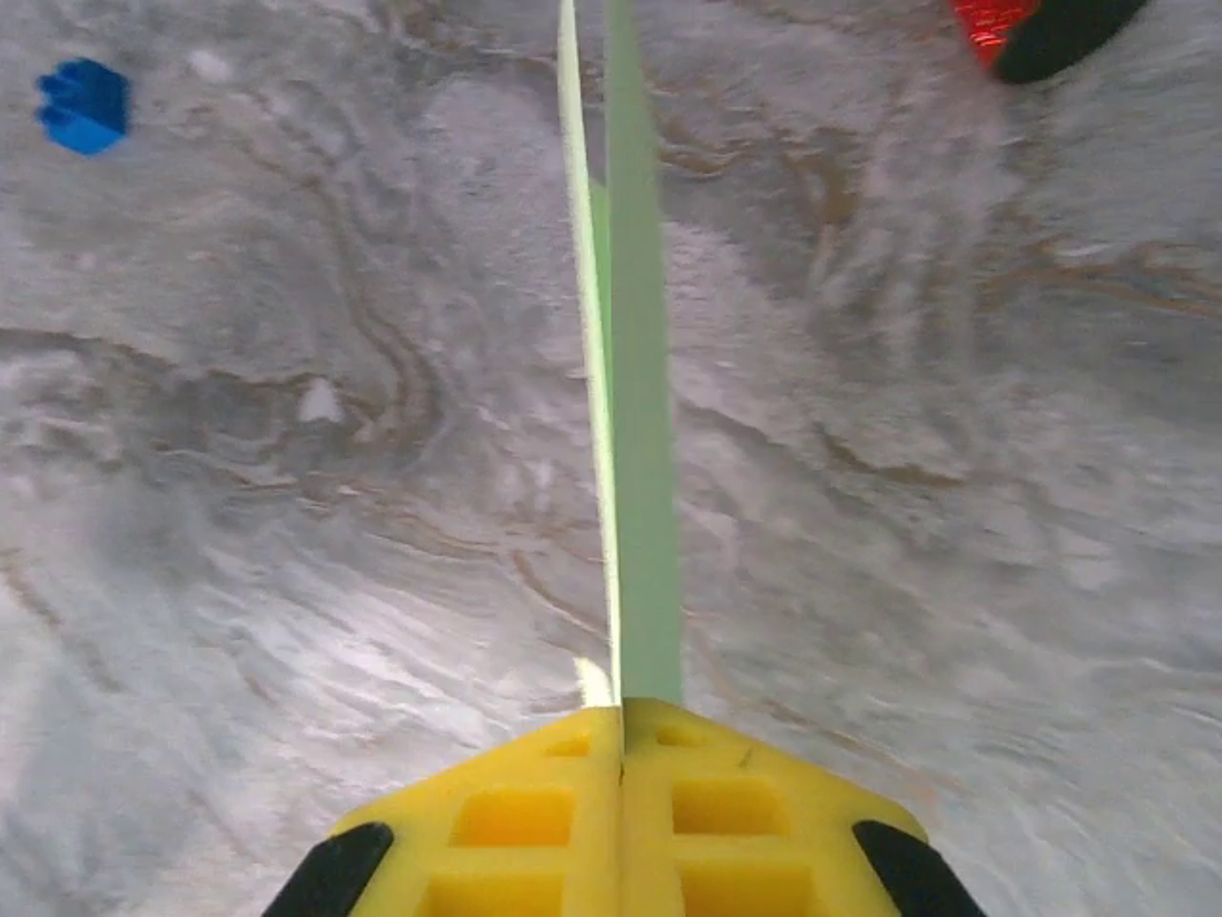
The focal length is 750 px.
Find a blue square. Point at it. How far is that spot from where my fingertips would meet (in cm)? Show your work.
Where the fingertips would meet: at (622, 741), depth ~ 9.3 cm
Blue square: at (83, 115), depth ~ 34.2 cm
Ahead = object depth - fingertip depth = 34.2 - 9.3 = 24.9 cm
Right of the fingertips ~ -24.7 cm
Down from the fingertips ~ -19.5 cm
Straight-line distance = sqrt(ahead**2 + right**2 + down**2) = sqrt(24.9**2 + (-24.7)**2 + (-19.5)**2) = 40.1 cm
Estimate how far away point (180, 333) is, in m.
0.328
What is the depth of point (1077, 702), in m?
0.176
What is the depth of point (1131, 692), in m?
0.172
